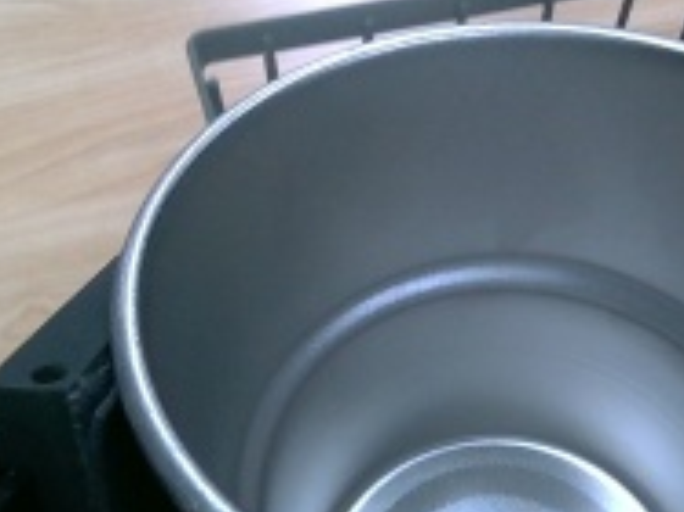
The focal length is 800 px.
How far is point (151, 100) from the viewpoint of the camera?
344 mm

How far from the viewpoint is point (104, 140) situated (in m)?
0.333

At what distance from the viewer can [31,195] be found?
12.52 inches

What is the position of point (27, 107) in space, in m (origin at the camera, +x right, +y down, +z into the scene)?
(-0.128, -0.061, 0.344)

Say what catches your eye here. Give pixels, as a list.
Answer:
- steel cup (543,374)

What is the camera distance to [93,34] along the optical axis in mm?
368

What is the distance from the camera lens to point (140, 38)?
14.41 inches

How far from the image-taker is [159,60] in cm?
35.8

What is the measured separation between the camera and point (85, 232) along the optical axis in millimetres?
307

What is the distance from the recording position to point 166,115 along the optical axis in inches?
13.36
